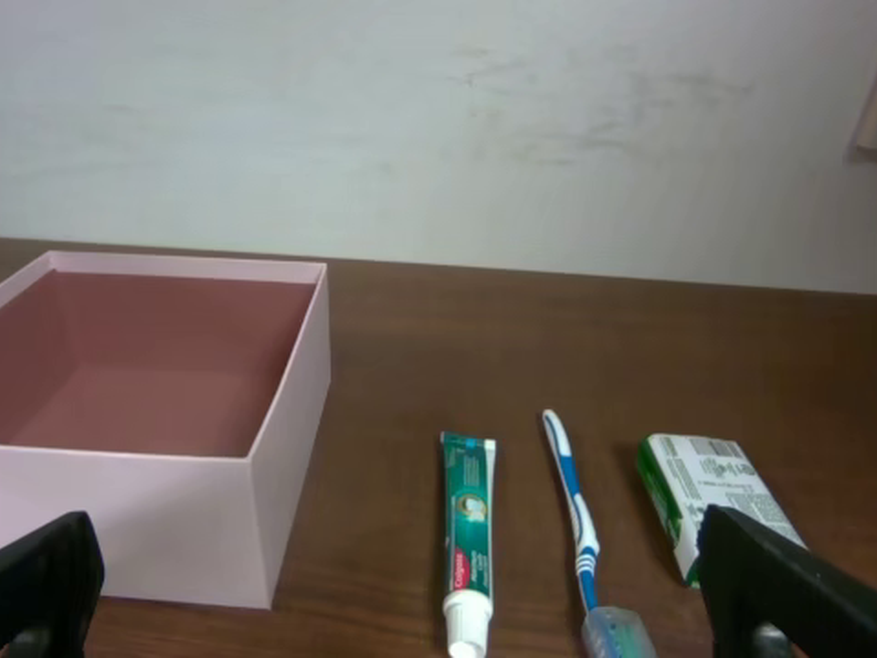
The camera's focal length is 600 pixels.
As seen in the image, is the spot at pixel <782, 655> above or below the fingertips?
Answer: below
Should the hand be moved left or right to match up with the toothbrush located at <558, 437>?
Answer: right
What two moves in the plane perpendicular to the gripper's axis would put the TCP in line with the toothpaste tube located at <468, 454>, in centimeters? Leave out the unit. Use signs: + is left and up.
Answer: [-4.8, -14.2]
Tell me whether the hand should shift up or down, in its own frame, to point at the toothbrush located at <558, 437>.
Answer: down
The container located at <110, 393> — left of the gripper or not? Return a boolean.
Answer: true
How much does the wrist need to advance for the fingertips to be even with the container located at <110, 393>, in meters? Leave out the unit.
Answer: 0.287
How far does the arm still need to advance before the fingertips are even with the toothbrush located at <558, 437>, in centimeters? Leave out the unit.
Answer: 23.6
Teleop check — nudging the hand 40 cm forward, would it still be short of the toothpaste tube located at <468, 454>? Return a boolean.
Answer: false
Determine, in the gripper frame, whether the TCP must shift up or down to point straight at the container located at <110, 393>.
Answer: down
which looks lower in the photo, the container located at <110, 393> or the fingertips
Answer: the fingertips
